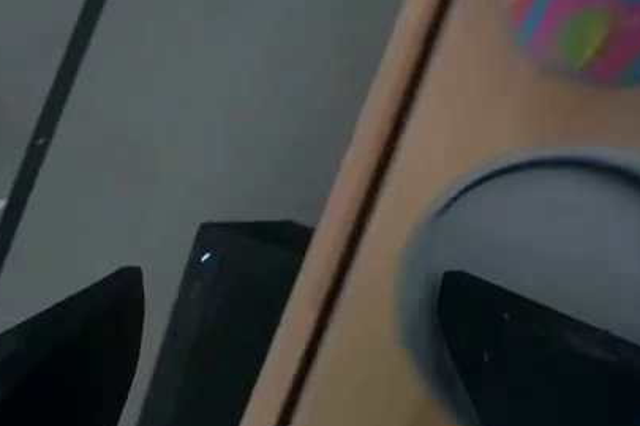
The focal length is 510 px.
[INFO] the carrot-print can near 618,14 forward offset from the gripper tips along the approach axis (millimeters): 29
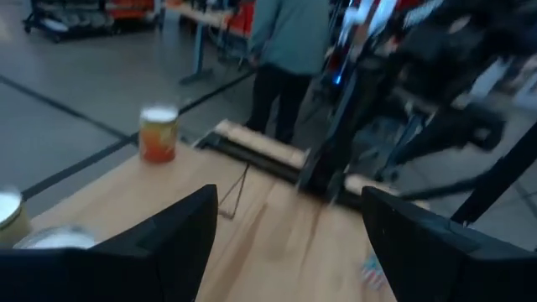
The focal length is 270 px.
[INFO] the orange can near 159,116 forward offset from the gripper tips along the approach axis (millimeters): 382
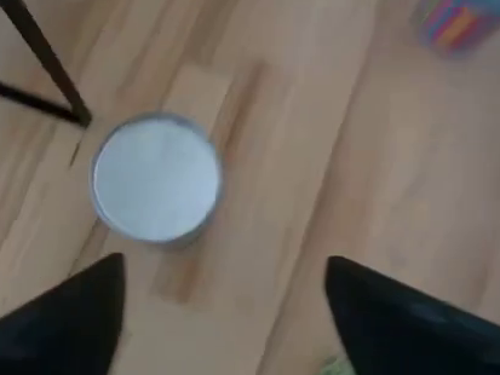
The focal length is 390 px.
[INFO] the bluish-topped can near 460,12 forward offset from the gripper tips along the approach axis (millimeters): 220
